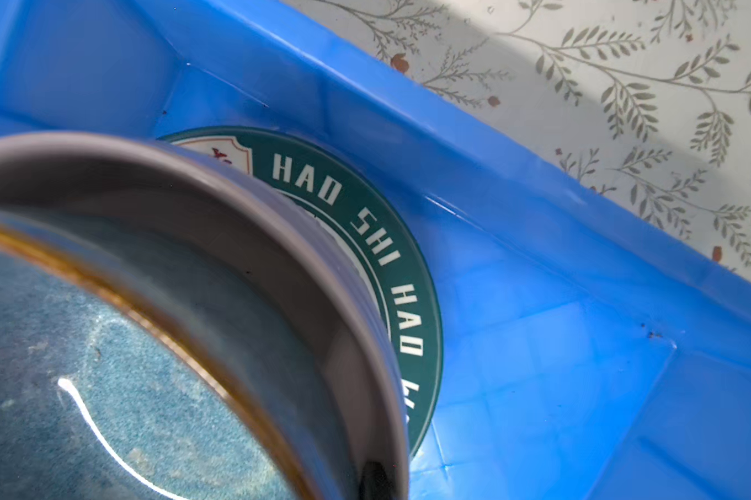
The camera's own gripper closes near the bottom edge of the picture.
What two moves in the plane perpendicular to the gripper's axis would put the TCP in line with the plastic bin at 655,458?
Aligning the claw with the plastic bin at 655,458 in the gripper frame takes 6.9 inches right and 3.7 inches down.
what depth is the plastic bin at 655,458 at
Looking through the camera, the plastic bin at 655,458 is about 8.2 inches away.
